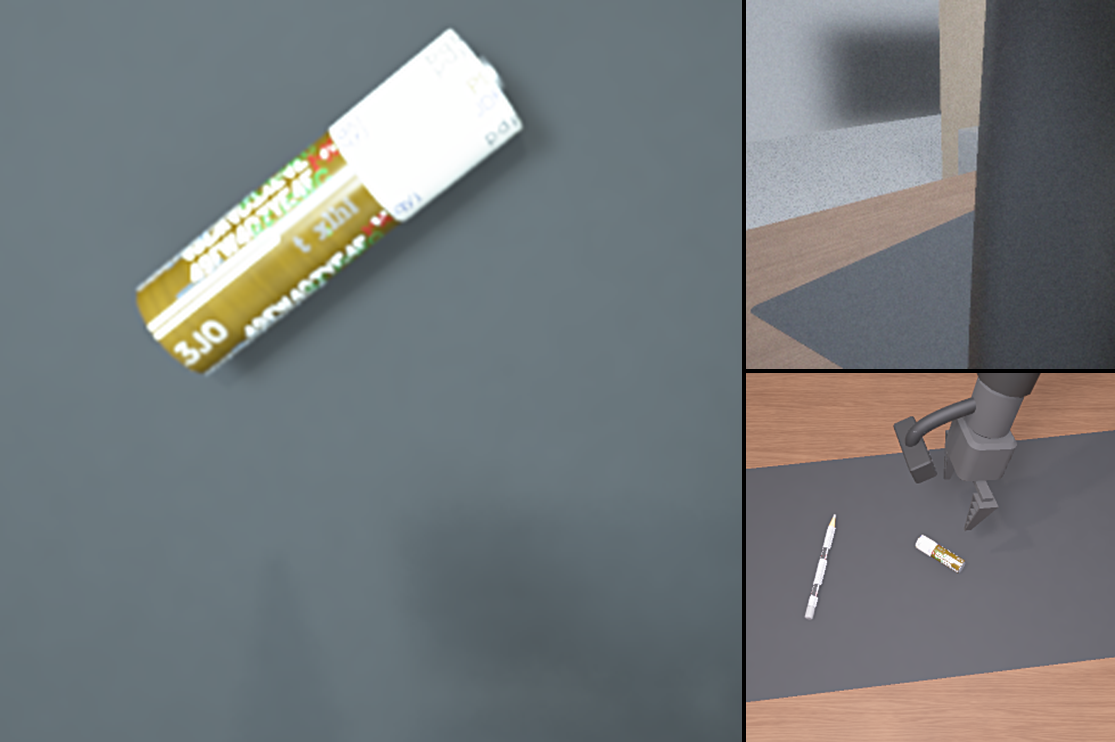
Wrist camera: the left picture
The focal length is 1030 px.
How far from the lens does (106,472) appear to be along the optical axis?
0.623 ft

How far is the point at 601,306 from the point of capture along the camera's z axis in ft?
0.57

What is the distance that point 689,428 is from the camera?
0.18 metres

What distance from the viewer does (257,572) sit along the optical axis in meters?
0.19

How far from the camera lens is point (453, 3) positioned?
0.17 metres

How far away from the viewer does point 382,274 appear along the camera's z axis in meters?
0.18

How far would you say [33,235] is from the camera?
0.593 feet

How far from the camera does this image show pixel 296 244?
0.518 feet

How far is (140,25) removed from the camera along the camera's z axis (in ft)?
0.56
